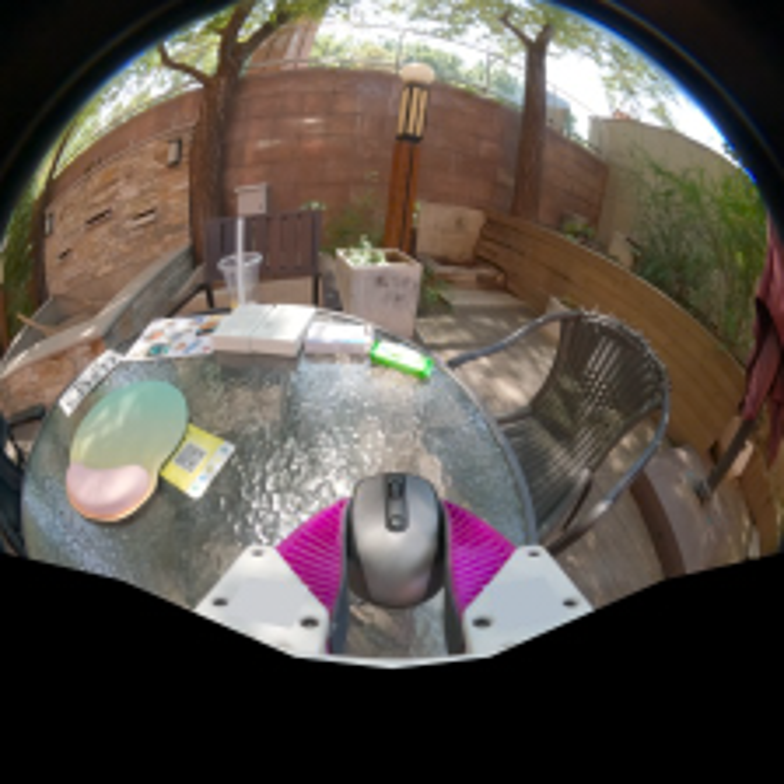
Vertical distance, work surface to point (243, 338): 2.3 cm
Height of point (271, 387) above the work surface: 0.0 cm
